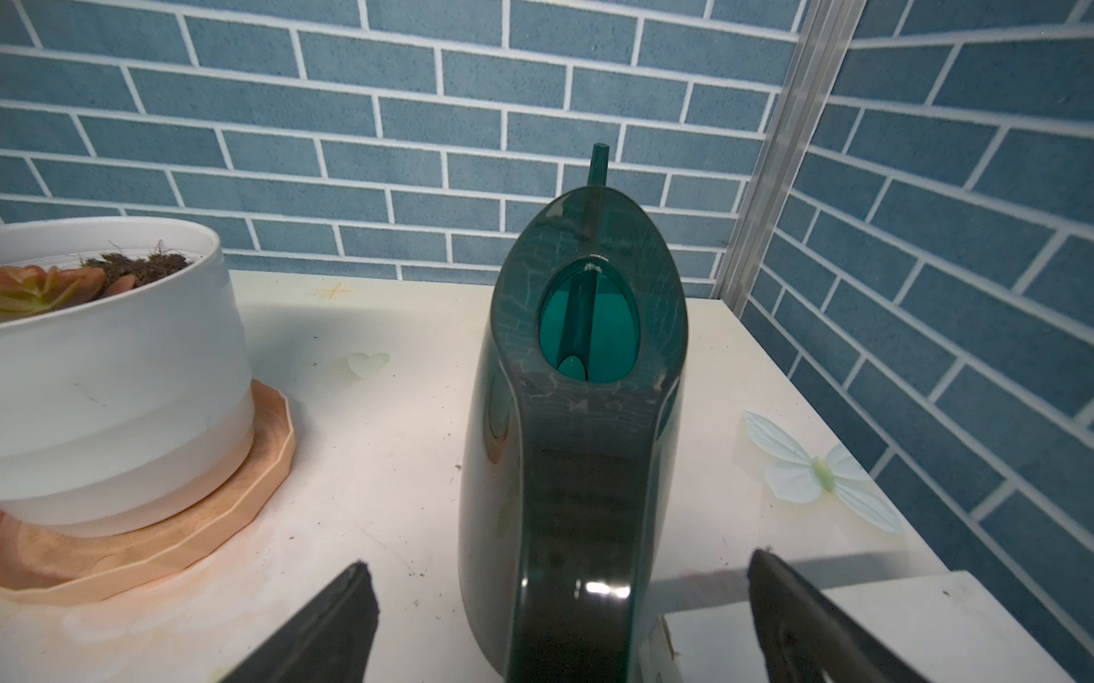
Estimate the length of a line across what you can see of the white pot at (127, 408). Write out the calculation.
Actual span ≈ 15.9 cm
Edges: (127, 217), (127, 530)
Span in pixels = 530 - 217 = 313 px
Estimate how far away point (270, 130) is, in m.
0.393
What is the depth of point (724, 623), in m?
0.153
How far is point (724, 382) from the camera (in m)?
0.357
